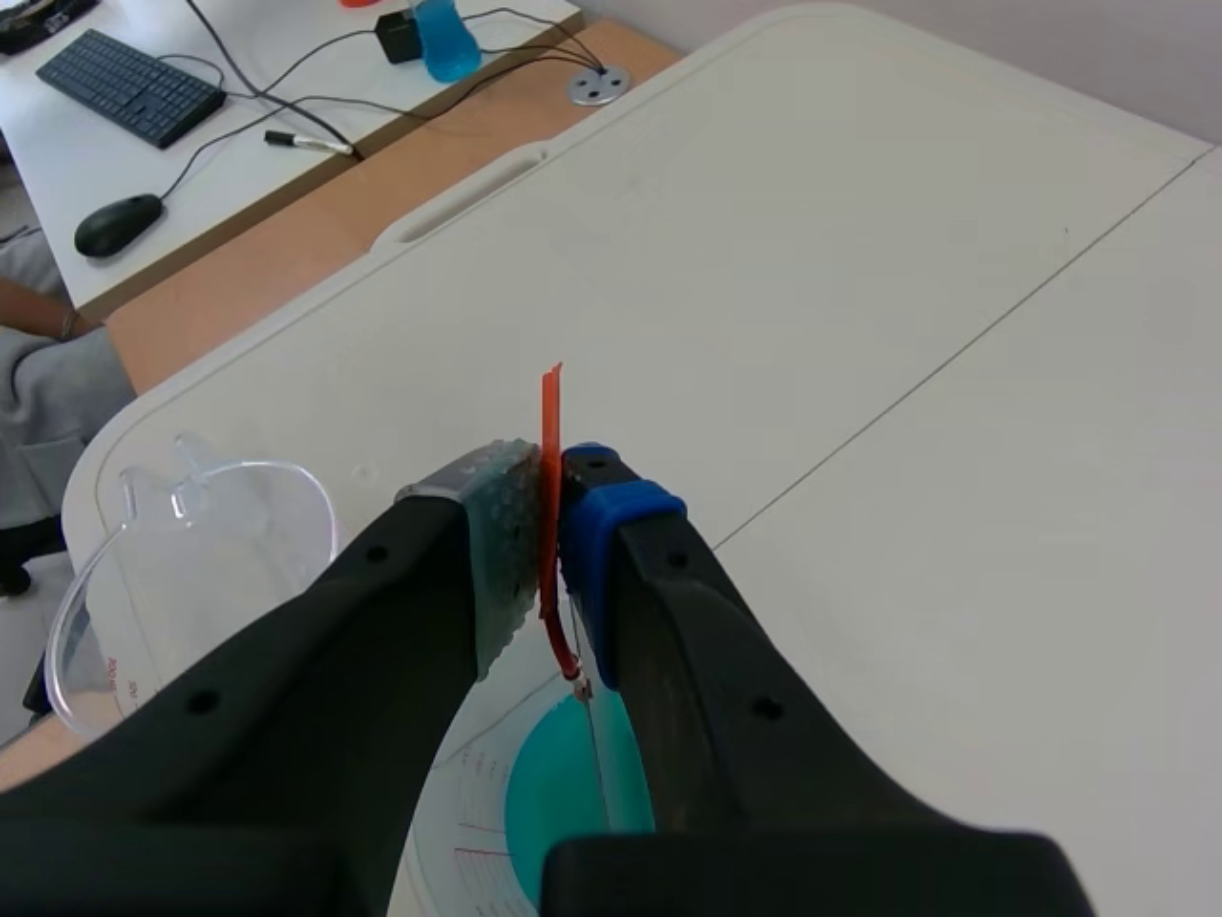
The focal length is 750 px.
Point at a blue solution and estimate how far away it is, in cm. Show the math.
Pixel: (451, 52)
Edge pixels: (423, 46), (469, 31)
Size in the image = √((469 − 423)² + (46 − 31)²) = 48 px
True size ≈ 5.6 cm
Distance = focal length × true size / size in the image = 750 × 5.6 / 48 = 87.5 cm
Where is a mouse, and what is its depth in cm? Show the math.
Pixel: (111, 228)
Edge pixels: (76, 247), (161, 204)
Size in the image = √((161 − 76)² + (247 − 204)²) = 95 px
True size ≈ 10.1 cm
Distance = focal length × true size / size in the image = 750 × 10.1 / 95 = 79.7 cm
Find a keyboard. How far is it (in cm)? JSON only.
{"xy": [155, 100], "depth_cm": 97.6}
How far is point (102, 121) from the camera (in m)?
1.003
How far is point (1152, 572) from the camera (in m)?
0.258
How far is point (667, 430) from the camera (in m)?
0.328
